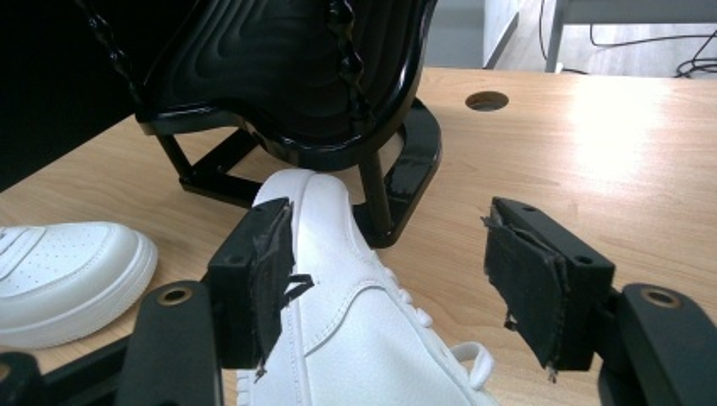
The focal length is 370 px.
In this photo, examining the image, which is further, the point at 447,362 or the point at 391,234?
the point at 391,234

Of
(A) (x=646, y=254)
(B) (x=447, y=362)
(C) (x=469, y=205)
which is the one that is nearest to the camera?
(B) (x=447, y=362)

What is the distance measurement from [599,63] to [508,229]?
6.811 ft

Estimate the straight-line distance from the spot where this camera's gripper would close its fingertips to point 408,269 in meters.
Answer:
0.18

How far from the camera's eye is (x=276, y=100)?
0.29 m

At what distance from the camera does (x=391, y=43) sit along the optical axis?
264mm

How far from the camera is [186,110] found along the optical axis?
0.32 meters

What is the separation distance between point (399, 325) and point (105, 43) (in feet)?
1.15

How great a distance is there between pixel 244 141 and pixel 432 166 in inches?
9.61

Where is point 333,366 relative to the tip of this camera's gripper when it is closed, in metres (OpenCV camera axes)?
(-0.018, 0.058, 0.033)

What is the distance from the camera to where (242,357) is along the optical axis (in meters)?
0.08

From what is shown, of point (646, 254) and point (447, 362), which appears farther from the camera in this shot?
point (646, 254)

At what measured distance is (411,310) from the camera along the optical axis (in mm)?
173

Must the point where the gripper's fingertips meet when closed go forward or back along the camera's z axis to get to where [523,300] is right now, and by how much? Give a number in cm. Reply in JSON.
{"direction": "back", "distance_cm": 2.6}

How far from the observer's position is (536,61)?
1809 millimetres

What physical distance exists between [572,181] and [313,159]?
0.23m

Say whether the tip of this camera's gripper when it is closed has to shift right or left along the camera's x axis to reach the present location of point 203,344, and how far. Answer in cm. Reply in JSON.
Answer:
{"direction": "left", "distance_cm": 3.3}

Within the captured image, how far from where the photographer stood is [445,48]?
176.4 centimetres

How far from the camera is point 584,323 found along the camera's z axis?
0.07 metres

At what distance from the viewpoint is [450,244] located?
0.963 feet

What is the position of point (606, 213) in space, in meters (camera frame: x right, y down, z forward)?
(0.196, 0.009, 0.288)

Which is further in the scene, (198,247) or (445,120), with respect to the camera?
(445,120)

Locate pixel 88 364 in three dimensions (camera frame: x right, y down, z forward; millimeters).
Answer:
(-47, 28, 63)

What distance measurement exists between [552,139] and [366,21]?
219mm

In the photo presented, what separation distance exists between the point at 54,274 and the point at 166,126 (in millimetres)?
145

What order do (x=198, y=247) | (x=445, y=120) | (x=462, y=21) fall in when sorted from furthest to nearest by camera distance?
(x=462, y=21)
(x=445, y=120)
(x=198, y=247)

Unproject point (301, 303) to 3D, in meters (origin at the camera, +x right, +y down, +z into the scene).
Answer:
(-0.024, 0.044, 0.160)
